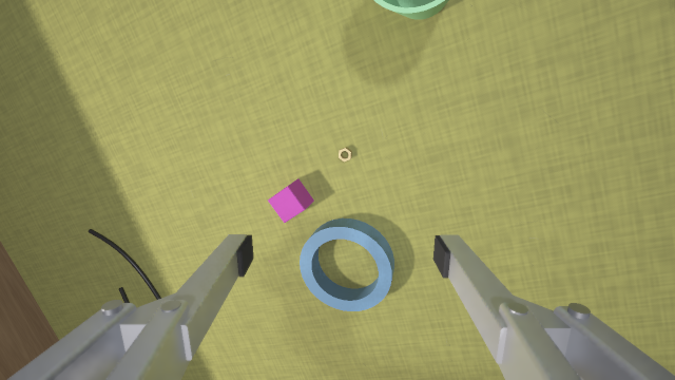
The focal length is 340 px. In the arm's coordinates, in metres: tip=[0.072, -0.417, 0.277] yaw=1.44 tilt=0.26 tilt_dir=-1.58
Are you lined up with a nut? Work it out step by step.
Nut: pixel (341, 154)
Going straight down, the gripper lands at: (399, 145)
Offset right in the picture ≈ -0.059 m
Offset up in the picture ≈ -0.011 m
Picture right, in the arm's axes = (cos(yaw), sin(yaw)) = (cos(1.44), sin(1.44)) = (0.130, 0.991)
Picture up, in the arm's axes = (-sin(yaw), cos(yaw)) = (-0.991, 0.130)
Move = offset right × picture right + offset up × picture up = -0.059 × (0.130, 0.991) + (-0.011) × (-0.991, 0.130) = (0.003, -0.060) m
Target = tip + move = (0.072, -0.417) + (0.003, -0.060) = (0.075, -0.477) m
Distance to move = √(0.003² + (-0.060)²) = 0.060 m
Lined up (within 0.02 m)? 0.060 ≥ 0.02, so no
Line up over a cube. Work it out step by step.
Cube: pixel (291, 201)
Going straight down, the gripper lands at: (399, 145)
Offset right in the picture ≈ -0.106 m
Offset up in the picture ≈ -0.057 m
Picture right, in the arm's axes = (cos(yaw), sin(yaw)) = (cos(1.44), sin(1.44)) = (0.130, 0.991)
Picture up, in the arm's axes = (-sin(yaw), cos(yaw)) = (-0.991, 0.130)
Move = offset right × picture right + offset up × picture up = -0.106 × (0.130, 0.991) + (-0.057) × (-0.991, 0.130) = (0.043, -0.112) m
Target = tip + move = (0.072, -0.417) + (0.043, -0.112) = (0.115, -0.529) m
Distance to move = √(0.043² + (-0.112)²) = 0.120 m
Lined up before the move (within 0.02 m)? 0.120 ≥ 0.02, so no
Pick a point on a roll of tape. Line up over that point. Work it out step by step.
Roll of tape: pixel (335, 290)
Going straight down, the gripper lands at: (399, 145)
Offset right in the picture ≈ -0.064 m
Offset up in the picture ≈ -0.171 m
Picture right, in the arm's axes = (cos(yaw), sin(yaw)) = (cos(1.44), sin(1.44)) = (0.130, 0.991)
Picture up, in the arm's axes = (-sin(yaw), cos(yaw)) = (-0.991, 0.130)
Move = offset right × picture right + offset up × picture up = -0.064 × (0.130, 0.991) + (-0.171) × (-0.991, 0.130) = (0.161, -0.086) m
Target = tip + move = (0.072, -0.417) + (0.161, -0.086) = (0.233, -0.503) m
Distance to move = √(0.161² + (-0.086)²) = 0.183 m
Lined up before the move (within 0.02 m)? 0.183 ≥ 0.02, so no
